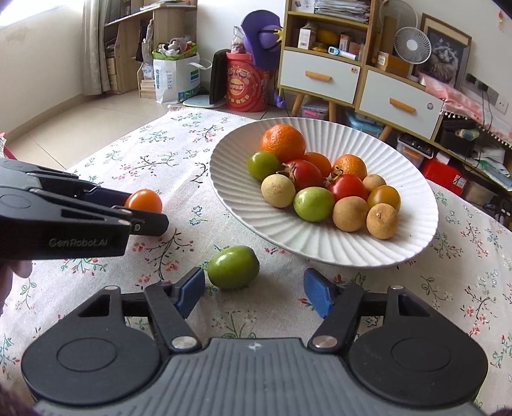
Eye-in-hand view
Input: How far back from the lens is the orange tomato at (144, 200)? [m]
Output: 0.169 meters
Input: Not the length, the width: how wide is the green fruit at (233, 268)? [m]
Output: 0.033 meters
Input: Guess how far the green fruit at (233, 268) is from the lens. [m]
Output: 0.140 meters
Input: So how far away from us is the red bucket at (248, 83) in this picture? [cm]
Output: 110.6 centimeters
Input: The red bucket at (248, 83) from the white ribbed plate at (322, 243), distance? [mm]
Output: 1201 millimeters
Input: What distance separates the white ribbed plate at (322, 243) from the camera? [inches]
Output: 5.8 inches
